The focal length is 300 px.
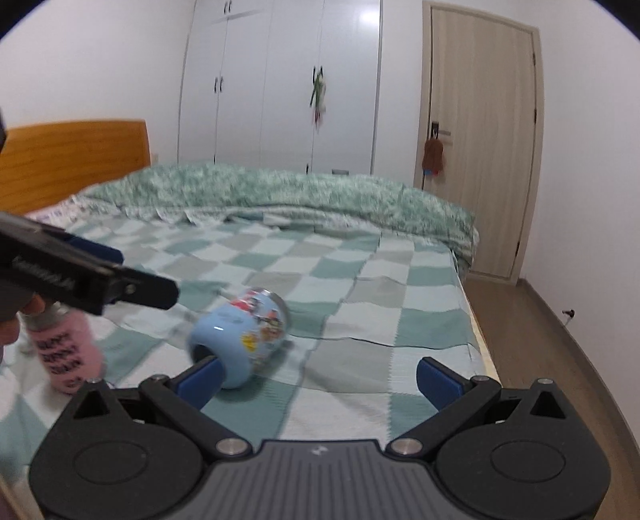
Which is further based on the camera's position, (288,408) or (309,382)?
(309,382)

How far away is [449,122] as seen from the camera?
1704mm

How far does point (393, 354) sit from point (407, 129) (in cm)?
194.2

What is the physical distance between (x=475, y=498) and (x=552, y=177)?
223.3 centimetres

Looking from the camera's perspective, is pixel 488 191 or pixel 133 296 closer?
pixel 133 296

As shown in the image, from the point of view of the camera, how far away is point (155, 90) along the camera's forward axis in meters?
1.809

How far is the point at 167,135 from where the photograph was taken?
7.027 ft

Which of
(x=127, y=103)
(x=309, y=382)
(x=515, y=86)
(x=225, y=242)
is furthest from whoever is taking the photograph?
(x=127, y=103)

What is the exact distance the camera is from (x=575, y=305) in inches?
46.30

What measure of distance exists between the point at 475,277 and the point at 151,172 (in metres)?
2.242

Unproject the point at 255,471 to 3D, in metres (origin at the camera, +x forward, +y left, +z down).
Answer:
(0.050, 0.014, 0.036)

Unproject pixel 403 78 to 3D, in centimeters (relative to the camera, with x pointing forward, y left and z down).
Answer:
(165.7, -55.4, -147.5)

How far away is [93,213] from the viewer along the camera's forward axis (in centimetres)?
102.1

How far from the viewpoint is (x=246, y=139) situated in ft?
6.979

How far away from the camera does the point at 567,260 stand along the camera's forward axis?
1298 millimetres

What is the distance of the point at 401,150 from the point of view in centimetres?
187.6

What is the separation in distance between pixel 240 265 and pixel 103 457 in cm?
60.4

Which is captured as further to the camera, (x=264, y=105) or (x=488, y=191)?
(x=264, y=105)

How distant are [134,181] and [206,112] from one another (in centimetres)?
131.5

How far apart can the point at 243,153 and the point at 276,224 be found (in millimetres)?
1629

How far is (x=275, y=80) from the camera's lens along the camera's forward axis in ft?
6.165

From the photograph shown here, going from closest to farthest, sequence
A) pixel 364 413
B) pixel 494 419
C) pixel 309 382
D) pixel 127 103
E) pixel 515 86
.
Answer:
pixel 494 419 → pixel 364 413 → pixel 309 382 → pixel 515 86 → pixel 127 103

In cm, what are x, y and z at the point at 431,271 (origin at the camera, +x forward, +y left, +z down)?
(61.6, -23.2, -3.7)
